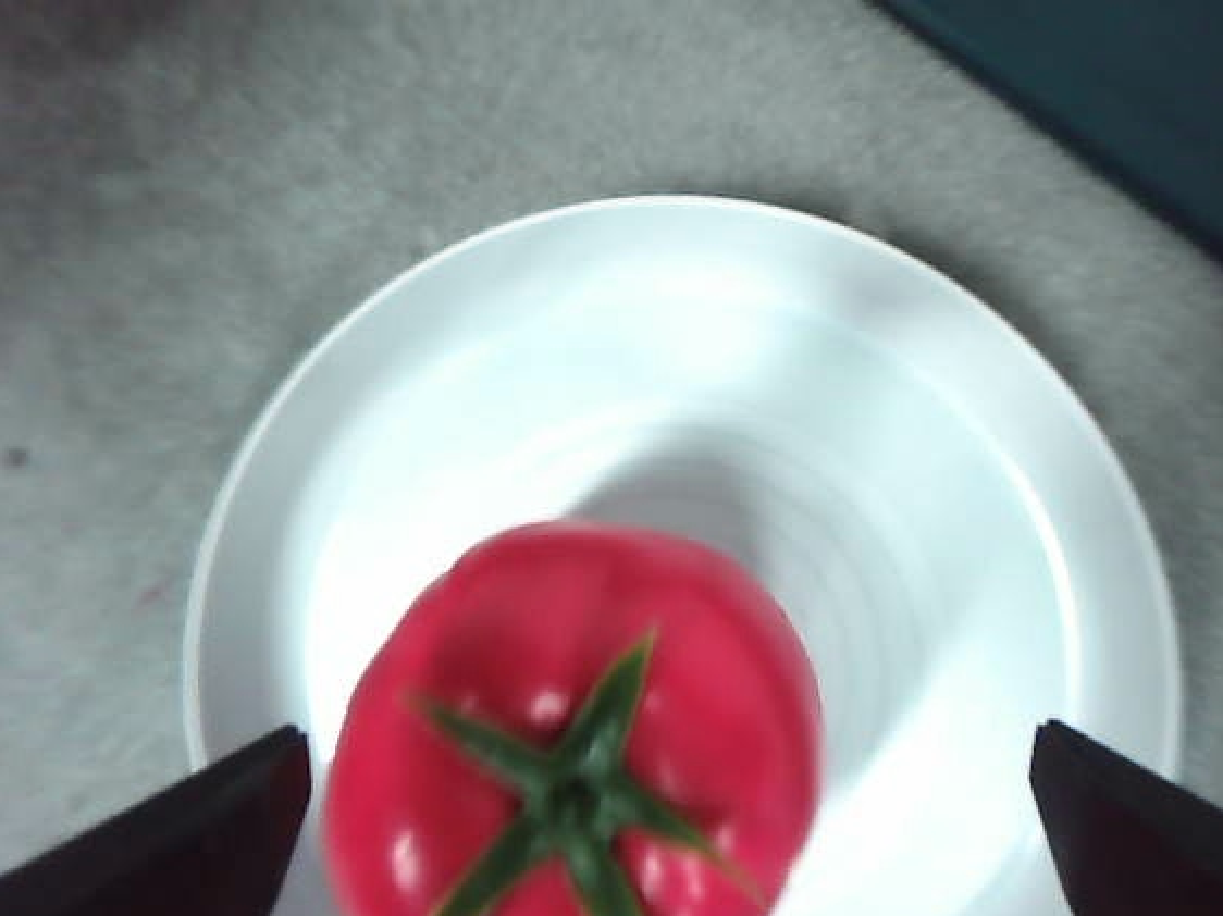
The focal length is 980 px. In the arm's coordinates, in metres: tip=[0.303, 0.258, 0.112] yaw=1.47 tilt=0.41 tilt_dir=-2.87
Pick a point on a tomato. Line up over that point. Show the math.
Tomato: pixel (573, 795)
Spot straight below the gripper: (686, 741)
Error right in the image ~ -0.014 m
Error up in the image ~ -0.005 m
Image right, in the arm's axes = (cos(yaw), sin(yaw)) = (cos(1.47), sin(1.47)) = (0.101, 0.995)
Image up, in the arm's axes = (-sin(yaw), cos(yaw)) = (-0.995, 0.101)
Move = error right * image right + error up * image up = -0.014 * (0.101, 0.995) + (-0.005) * (-0.995, 0.101) = (0.004, -0.014) m
Target = tip + move = (0.303, 0.258) + (0.004, -0.014) = (0.307, 0.244) m
Distance to move = sqrt(0.004**2 + (-0.014)**2) = 0.015 m
Lined up before the move (within 0.02 m)? 0.015 < 0.02, so yes
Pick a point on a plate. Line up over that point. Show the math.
Plate: pixel (736, 375)
Spot straight below the gripper: (686, 741)
Error right in the image ~ 0.000 m
Error up in the image ~ 0.059 m
Image right, in the arm's axes = (cos(yaw), sin(yaw)) = (cos(1.47), sin(1.47)) = (0.101, 0.995)
Image up, in the arm's axes = (-sin(yaw), cos(yaw)) = (-0.995, 0.101)
Move = error right * image right + error up * image up = 0.000 * (0.101, 0.995) + 0.059 * (-0.995, 0.101) = (-0.059, 0.006) m
Target = tip + move = (0.303, 0.258) + (-0.059, 0.006) = (0.244, 0.264) m
Distance to move = sqrt((-0.059)**2 + 0.006**2) = 0.059 m
Lined up before the move (within 0.02 m)? 0.059 >= 0.02, so no
